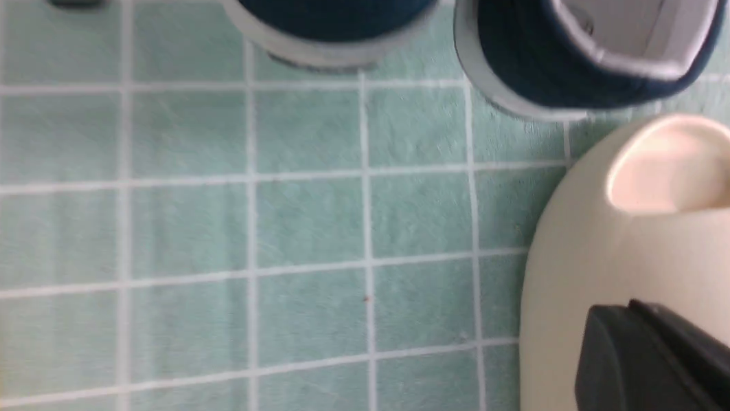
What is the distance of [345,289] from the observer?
0.834ft

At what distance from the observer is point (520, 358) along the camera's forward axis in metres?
0.263

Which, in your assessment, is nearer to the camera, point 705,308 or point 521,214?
point 705,308

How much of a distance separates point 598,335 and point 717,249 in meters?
0.151

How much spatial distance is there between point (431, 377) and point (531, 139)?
0.382ft

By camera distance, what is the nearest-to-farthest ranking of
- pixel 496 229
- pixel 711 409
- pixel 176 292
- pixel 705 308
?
pixel 711 409 < pixel 705 308 < pixel 176 292 < pixel 496 229

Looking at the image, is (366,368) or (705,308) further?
(366,368)

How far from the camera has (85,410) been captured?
0.226 m

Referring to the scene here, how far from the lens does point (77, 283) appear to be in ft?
0.763

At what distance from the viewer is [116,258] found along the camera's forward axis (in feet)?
0.777

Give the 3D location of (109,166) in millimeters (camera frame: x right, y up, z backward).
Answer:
(-99, 15, -242)

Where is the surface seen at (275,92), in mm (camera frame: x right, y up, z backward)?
(-38, 48, -260)

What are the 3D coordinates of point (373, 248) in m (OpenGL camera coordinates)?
(0.003, -0.018, -0.259)

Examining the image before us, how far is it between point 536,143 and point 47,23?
0.212m

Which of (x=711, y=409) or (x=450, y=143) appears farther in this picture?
(x=450, y=143)

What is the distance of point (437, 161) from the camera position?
27.0 centimetres

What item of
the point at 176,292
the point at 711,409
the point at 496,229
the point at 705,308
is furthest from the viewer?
the point at 496,229

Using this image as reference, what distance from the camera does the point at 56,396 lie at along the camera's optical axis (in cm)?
22.5

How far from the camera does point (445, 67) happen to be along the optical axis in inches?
10.92

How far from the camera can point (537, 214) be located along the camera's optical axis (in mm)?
278

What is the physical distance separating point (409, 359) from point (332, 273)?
0.049 meters

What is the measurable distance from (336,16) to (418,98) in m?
0.129

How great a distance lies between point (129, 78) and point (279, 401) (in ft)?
0.463
